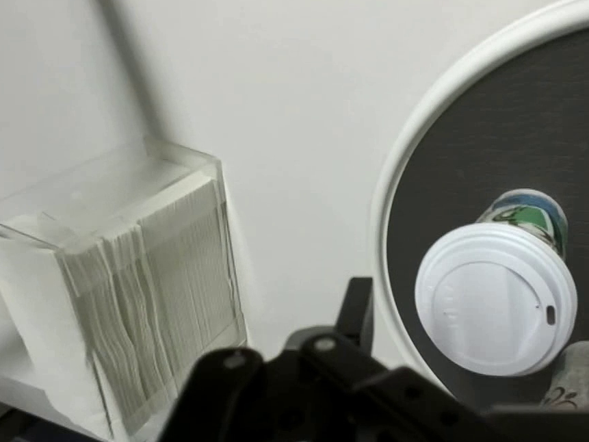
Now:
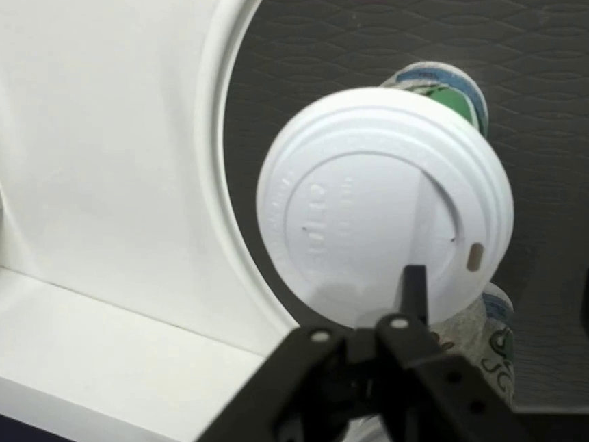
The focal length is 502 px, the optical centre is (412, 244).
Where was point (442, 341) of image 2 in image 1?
[567, 392]
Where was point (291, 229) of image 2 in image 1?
[436, 315]
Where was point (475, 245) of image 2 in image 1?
[548, 307]
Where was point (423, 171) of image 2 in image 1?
[506, 268]
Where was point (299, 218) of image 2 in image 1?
[441, 307]
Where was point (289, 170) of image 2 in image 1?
[430, 280]
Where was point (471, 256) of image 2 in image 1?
[548, 314]
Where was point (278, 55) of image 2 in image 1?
[416, 205]
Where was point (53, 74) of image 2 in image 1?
[278, 243]
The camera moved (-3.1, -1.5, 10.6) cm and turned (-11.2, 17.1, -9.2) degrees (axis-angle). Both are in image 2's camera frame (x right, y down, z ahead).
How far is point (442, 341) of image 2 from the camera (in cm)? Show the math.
In image 1: (567, 392)
Lens distortion: small
Corrected for the turn = (567, 392) rotated by (11.2, -17.1, 9.2) degrees = (394, 295)
Parallax in x = 394 - 442 = -48 px
Pixels from centre = 394 - 412 = -18 px
Depth = (focal length × move right - pixels from centre × move ahead) / parallax = (502 × (-3.1) - (-18) × 10.6) / (-48) = (-1556.2 - (-190.8)) / (-48) = -1365.4 / (-48) = 28.4 cm
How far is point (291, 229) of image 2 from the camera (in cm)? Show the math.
In image 1: (436, 315)
Lens distortion: small
Corrected for the turn = (436, 315) rotated by (11.2, -17.1, 9.2) degrees = (280, 207)
Parallax in y = 207 - 229 = -22 px
Pixels from centre = 207 - 244 = -37 px
Depth = (focal length × move down - pixels from centre × move ahead) / parallax = (502 × (-1.5) - (-37) × 10.6) / (-22) = (-753 - (-392.2)) / (-22) = -360.8 / (-22) = 16.4 cm
